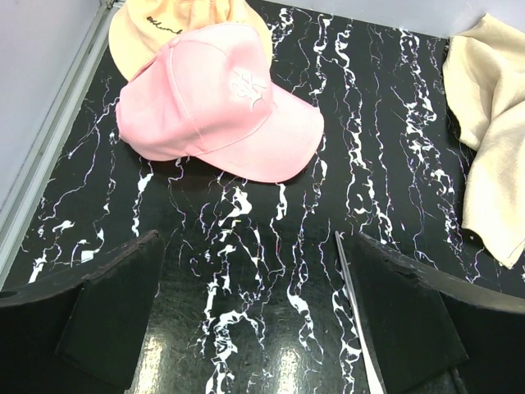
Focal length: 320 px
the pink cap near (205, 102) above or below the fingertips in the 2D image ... above
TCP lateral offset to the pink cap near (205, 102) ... left by 6.3 centimetres
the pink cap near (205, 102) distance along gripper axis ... 22.5 centimetres
